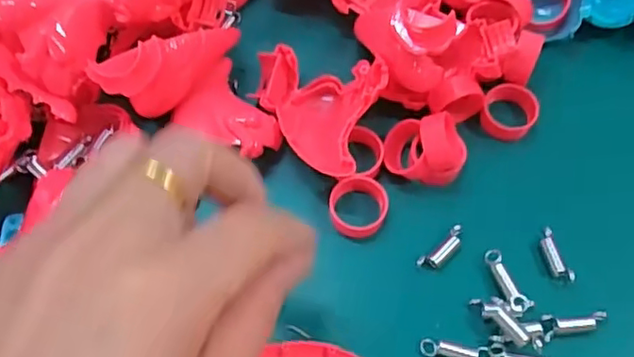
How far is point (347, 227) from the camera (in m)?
0.267
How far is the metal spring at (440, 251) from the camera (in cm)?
26.9
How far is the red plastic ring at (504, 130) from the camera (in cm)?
29.6
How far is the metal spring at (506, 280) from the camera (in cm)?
25.9
